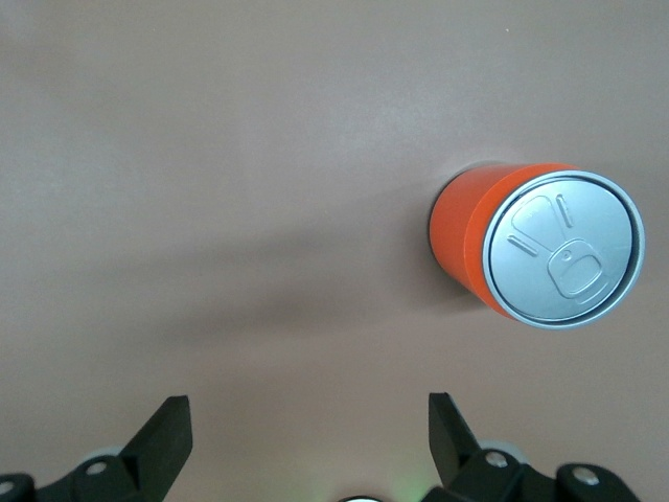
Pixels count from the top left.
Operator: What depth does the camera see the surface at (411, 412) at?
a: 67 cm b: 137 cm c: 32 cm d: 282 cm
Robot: a
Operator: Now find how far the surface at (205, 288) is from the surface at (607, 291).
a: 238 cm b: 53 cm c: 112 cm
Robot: b
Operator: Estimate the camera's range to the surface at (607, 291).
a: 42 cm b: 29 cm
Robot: a
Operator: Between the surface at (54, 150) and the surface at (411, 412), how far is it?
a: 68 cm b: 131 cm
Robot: a
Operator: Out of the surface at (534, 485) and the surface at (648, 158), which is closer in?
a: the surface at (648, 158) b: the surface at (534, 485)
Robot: b
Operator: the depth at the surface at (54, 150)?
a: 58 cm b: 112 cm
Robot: a
